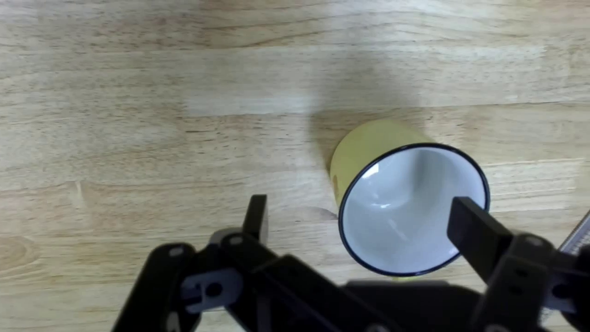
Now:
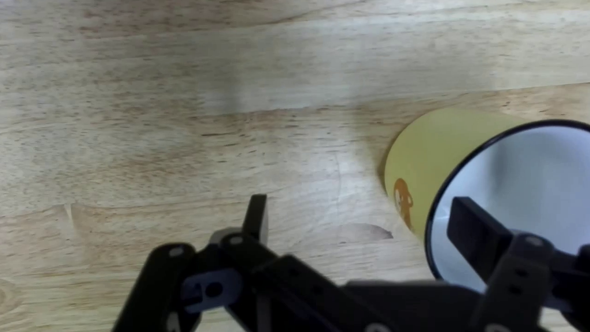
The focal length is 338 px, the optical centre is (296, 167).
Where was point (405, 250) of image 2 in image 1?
hidden
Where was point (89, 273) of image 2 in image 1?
[94, 236]
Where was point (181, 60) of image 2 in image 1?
[170, 72]
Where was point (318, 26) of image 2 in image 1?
[280, 51]
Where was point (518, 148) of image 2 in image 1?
[432, 155]
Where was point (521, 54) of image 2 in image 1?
[442, 80]
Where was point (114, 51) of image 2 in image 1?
[117, 63]
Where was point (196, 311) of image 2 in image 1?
on the gripper
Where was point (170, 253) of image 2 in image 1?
on the gripper
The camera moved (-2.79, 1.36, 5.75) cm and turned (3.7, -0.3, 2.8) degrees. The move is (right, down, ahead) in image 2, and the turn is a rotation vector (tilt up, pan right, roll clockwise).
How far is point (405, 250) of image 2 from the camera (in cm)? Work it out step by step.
Match in image 1: hidden, so can't triangulate
Estimated depth ≈ 25.4 cm
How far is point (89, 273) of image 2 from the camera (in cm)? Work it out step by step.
Match in image 1: (94, 236)
Lens distortion: small
Without the rotation = (94, 236) rotated by (-3.7, 0.3, -2.8) degrees = (97, 269)
Shift in x = 97 - 89 = 8 px, too small to triangulate
Estimated depth ≈ 24.7 cm
